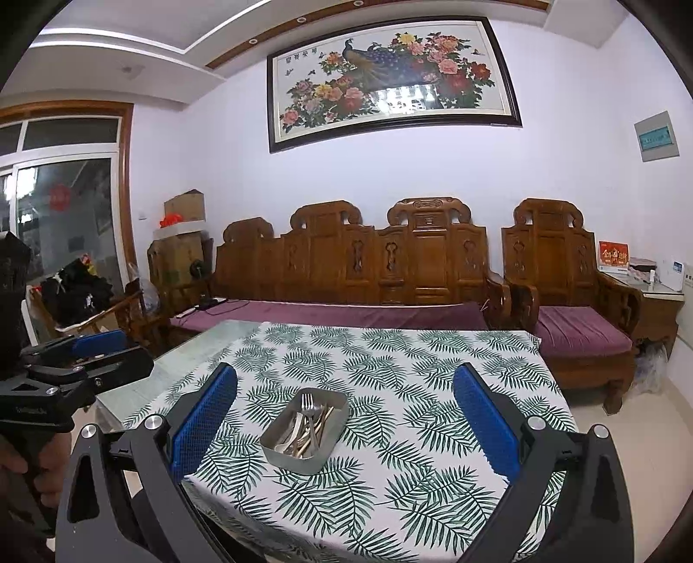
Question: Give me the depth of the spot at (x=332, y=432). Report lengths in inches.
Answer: 18.6 in

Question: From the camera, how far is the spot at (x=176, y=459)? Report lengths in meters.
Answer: 0.060 m

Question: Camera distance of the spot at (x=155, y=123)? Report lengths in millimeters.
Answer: 1743 mm

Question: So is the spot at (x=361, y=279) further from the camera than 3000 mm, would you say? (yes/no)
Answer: no

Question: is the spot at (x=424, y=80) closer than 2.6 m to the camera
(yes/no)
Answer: yes

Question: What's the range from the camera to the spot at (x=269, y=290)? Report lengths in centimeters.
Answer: 195.6 cm

